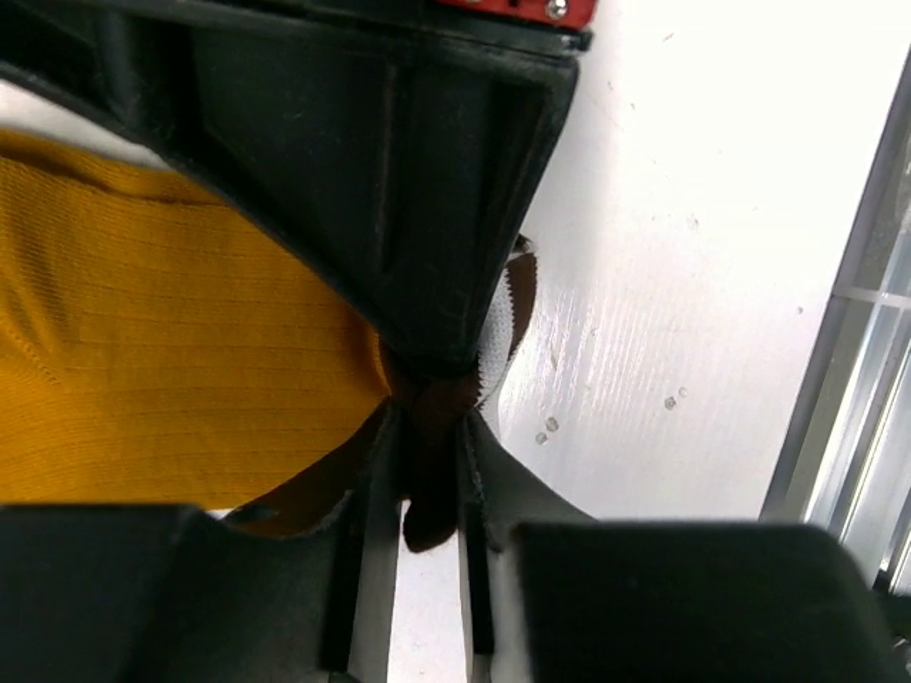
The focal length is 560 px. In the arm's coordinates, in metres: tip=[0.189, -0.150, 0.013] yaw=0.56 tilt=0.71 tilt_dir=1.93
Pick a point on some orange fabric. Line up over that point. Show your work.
Orange fabric: pixel (181, 363)
Going straight down, the gripper lands at: (431, 411)
Error right in the picture ≈ -0.063 m
Error up in the picture ≈ 0.015 m
Picture right, in the arm's axes = (cos(yaw), sin(yaw)) = (cos(0.56), sin(0.56)) = (0.847, 0.531)
Picture up, in the arm's axes = (-sin(yaw), cos(yaw)) = (-0.531, 0.847)
Move = error right × picture right + error up × picture up = -0.063 × (0.847, 0.531) + 0.015 × (-0.531, 0.847) = (-0.061, -0.021) m
Goal = tip + move = (0.189, -0.150) + (-0.061, -0.021) = (0.128, -0.171) m
Length of the move = √((-0.061)² + (-0.021)²) = 0.065 m
Lined up to begin with (within 0.02 m)? 0.065 ≥ 0.02, so no
